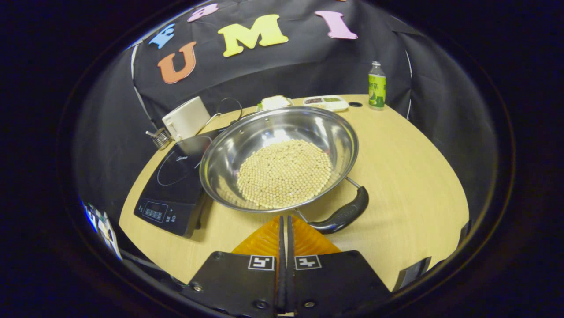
**Question:** Relative to the camera, is the induction cooktop at (x=169, y=185) farther off than the green bottle at (x=377, y=85)? Answer yes or no.
**Answer:** no

**Question:** Relative to the camera, is the white appliance at (x=185, y=118) farther off than the pot at (x=278, y=159)? Answer yes or no.
**Answer:** yes

**Question:** Relative to the camera, is pixel (x=257, y=185) farther off than pixel (x=306, y=214)? Answer yes or no.
**Answer:** yes

**Question:** Relative to the camera, is pixel (x=235, y=82) farther off than pixel (x=234, y=153)? Answer yes or no.
**Answer:** yes

**Question:** Relative to the camera, is pixel (x=366, y=217) farther off than pixel (x=250, y=156)? Answer yes or no.
**Answer:** no

**Question:** Judging from the image, how far is the white appliance at (x=185, y=118) from the induction cooktop at (x=169, y=185)? Tell me briefly.
**Answer:** Approximately 14.5 inches.

